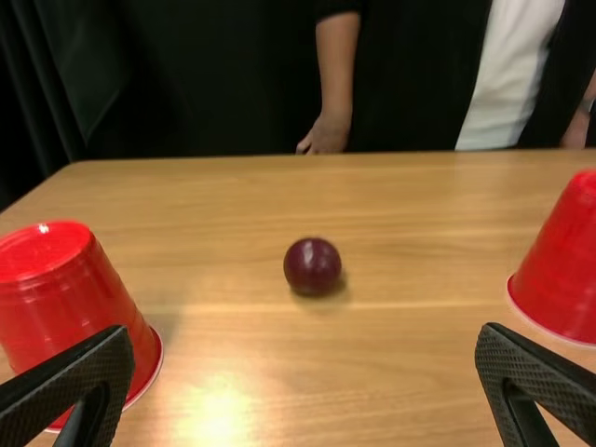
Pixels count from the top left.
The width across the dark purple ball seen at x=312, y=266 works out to 2.0 inches.
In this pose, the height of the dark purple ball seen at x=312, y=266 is 1.8 inches.
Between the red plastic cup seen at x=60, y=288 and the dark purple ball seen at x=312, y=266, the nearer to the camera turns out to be the red plastic cup.
